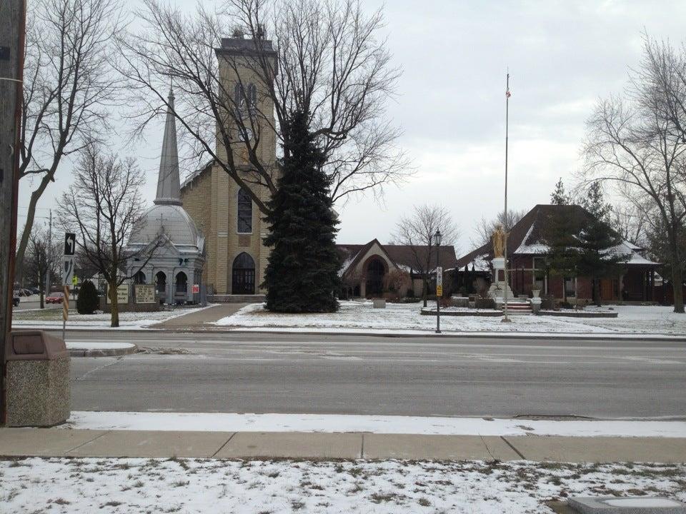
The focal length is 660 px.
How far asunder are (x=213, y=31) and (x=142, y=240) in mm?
18072

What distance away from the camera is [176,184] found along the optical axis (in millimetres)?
51812

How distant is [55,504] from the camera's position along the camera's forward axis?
16.3 feet

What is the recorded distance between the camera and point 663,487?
5.54 metres

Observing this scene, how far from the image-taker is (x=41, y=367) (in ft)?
25.6

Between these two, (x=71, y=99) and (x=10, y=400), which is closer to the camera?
(x=10, y=400)

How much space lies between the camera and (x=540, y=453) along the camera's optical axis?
22.4 feet

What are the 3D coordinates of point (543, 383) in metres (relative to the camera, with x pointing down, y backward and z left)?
(2.28, -11.95, -3.62)

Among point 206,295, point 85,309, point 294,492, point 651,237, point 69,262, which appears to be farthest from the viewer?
point 651,237

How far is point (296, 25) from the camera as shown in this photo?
124 ft

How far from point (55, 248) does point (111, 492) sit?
64885 millimetres

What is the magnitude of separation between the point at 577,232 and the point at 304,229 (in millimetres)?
20541

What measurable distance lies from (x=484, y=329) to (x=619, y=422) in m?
18.1

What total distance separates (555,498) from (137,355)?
11598 mm

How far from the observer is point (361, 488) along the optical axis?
17.7 ft

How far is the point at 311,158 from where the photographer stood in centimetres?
3584

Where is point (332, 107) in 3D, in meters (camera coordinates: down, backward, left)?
(-8.97, -39.62, 0.62)

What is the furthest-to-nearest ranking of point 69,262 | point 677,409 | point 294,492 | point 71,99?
point 71,99 → point 69,262 → point 677,409 → point 294,492

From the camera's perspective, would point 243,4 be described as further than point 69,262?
Yes

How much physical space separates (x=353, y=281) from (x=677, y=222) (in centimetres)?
3209

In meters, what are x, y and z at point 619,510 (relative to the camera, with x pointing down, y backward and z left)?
(1.79, -4.68, -1.96)

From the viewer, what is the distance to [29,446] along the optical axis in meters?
6.87

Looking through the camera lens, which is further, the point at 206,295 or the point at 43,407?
the point at 206,295
